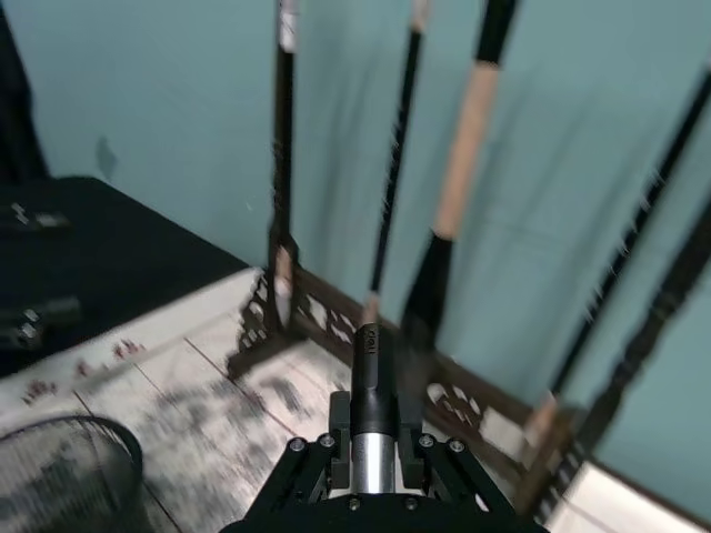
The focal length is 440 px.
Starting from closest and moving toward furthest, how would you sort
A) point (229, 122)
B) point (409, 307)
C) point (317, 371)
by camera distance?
point (409, 307) < point (317, 371) < point (229, 122)

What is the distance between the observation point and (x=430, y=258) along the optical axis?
234 mm

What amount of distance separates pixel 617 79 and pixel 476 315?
0.690 ft

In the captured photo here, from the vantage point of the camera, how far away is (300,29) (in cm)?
40.0

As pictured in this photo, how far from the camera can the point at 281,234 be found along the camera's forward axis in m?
0.333

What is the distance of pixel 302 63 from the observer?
412 millimetres

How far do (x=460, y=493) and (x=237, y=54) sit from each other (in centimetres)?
46.4

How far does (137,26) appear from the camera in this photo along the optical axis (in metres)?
0.536

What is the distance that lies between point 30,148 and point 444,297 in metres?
0.913

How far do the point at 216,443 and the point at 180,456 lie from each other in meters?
0.026

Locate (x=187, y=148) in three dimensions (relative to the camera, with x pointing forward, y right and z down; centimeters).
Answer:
(56.4, -21.4, -15.4)

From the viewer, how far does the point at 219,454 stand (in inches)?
12.80

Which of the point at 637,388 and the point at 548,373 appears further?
the point at 548,373

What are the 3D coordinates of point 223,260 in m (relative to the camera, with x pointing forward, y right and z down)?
(0.555, -0.164, -0.008)

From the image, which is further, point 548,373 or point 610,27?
point 548,373

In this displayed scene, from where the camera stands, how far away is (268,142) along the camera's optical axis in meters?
0.475

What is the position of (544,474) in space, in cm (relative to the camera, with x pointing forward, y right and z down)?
(24.6, 10.9, 11.8)

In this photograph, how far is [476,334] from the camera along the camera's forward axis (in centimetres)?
40.2

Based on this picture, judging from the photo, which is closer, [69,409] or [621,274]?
[621,274]

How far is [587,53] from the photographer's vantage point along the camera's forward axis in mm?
277

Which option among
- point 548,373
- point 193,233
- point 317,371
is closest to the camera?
point 548,373

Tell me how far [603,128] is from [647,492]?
27.3 centimetres

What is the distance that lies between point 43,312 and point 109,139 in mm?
493
